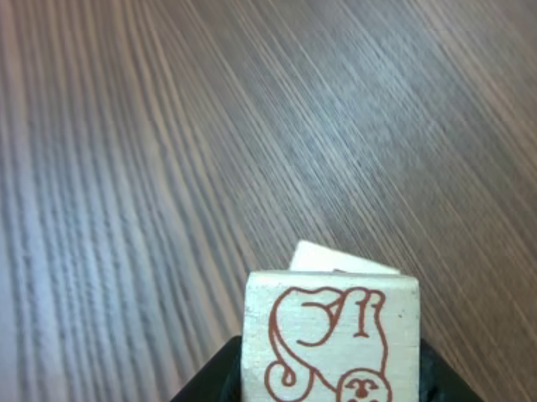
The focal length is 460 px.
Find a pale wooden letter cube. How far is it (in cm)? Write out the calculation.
Pixel: (329, 349)
Endpoints: (242, 358), (418, 358)
Apparent span = 418 - 242 = 176 px
True span ≈ 3.2 cm
Depth = focal length · true span / apparent span = 460 · 3.2 / 176 = 8.4 cm
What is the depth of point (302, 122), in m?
0.212
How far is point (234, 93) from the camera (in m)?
0.223
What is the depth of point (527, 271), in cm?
17.8
